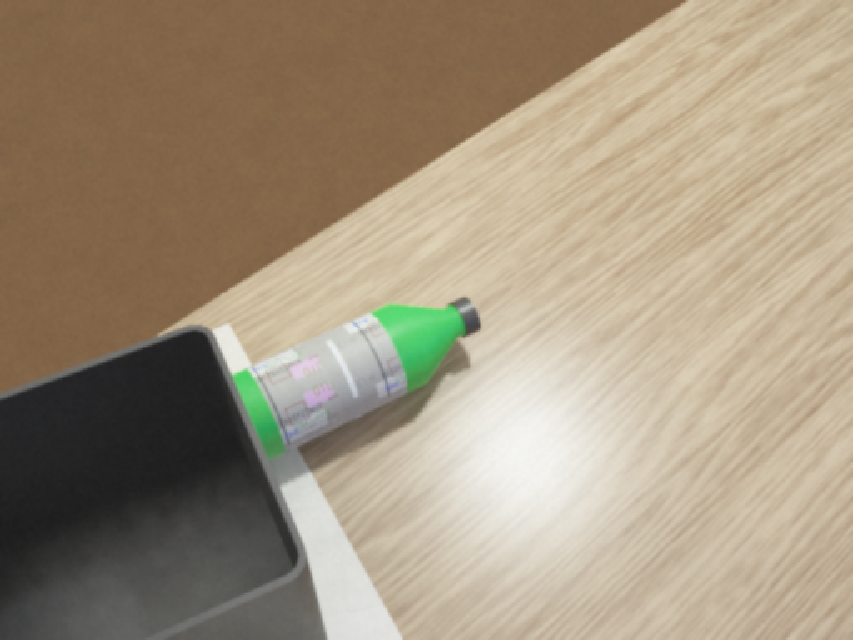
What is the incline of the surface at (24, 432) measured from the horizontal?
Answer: 90 deg.
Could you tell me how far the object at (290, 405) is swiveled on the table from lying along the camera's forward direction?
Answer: 58 deg.
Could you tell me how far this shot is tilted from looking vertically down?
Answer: 35 deg.
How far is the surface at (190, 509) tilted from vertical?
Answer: 90 deg.
